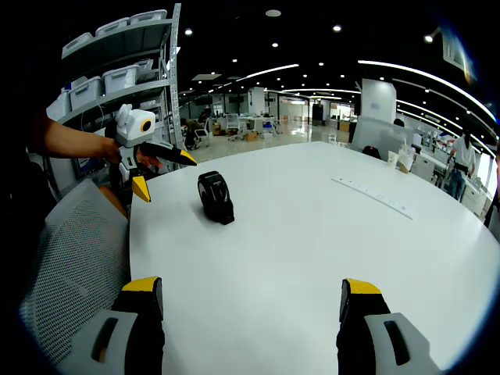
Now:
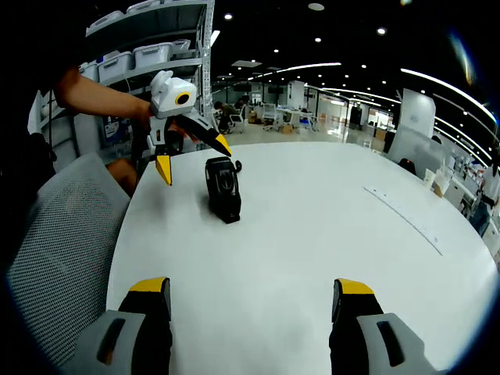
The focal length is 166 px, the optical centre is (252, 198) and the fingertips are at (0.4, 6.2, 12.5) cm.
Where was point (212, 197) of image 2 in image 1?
[207, 206]
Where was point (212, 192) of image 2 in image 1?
[207, 202]
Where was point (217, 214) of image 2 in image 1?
[213, 219]
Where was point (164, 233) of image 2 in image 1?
[168, 244]
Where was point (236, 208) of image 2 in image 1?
[230, 211]
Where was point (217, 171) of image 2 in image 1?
[211, 183]
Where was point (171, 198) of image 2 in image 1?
[168, 213]
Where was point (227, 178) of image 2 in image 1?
[221, 187]
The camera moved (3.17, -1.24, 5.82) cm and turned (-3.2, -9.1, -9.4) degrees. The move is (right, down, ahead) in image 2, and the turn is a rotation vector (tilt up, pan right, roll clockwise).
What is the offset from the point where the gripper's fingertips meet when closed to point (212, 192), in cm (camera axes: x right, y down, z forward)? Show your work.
Match in image 1: (207, 202)
Lens distortion: small
Corrected for the turn = (207, 202) rotated by (3.2, 9.1, 9.4) degrees = (235, 188)
Shift in x = 235 − 212 = 23 px
Pixels from centre = 235 − 252 = -17 px
Depth = (focal length × move right − pixels from centre × move ahead) ÷ shift = (166 × 3.17 − (-17) × 5.82) ÷ 23 = (526.22 − (-98.94)) ÷ 23 = 625.16 ÷ 23 = 27.2 cm
Right of the camera = (x − centre x) × depth ÷ focal length = (212 − 252) × 27.2 ÷ 166 = -6.6 cm
Down from the camera = (y − centre y) × depth ÷ focal length = (192 − 198) × 27.2 ÷ 166 = -1.0 cm
From the fingertips = (right, down, depth) − fingertips = (-6.6, -1.0, 27.2) − (0.4, 6.2, 12.5) = (-7.0, -7.2, 14.7) cm
Would the fingertips close on that exact spot? no
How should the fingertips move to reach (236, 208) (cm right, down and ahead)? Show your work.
Match in image 1: (230, 211)
Lens distortion: small
Corrected for the turn = (230, 211) rotated by (3.2, 9.1, 9.4) degrees = (255, 200)
Shift in x = 255 − 236 = 19 px
Pixels from centre = 255 − 252 = 3 px
Depth = (focal length × move right − pixels from centre × move ahead) ÷ shift = (166 × 3.17 − 3 × 5.82) ÷ 19 = (526.22 − 17.46) ÷ 19 = 508.76 ÷ 19 = 26.8 cm
Right of the camera = (x − centre x) × depth ÷ focal length = (236 − 252) × 26.8 ÷ 166 = -2.6 cm
Down from the camera = (y − centre y) × depth ÷ focal length = (208 − 198) × 26.8 ÷ 166 = 1.6 cm
From the fingertips = (right, down, depth) − fingertips = (-2.6, 1.6, 26.8) − (0.4, 6.2, 12.5) = (-3.0, -4.6, 14.3) cm
Would the fingertips close on that exact spot? no
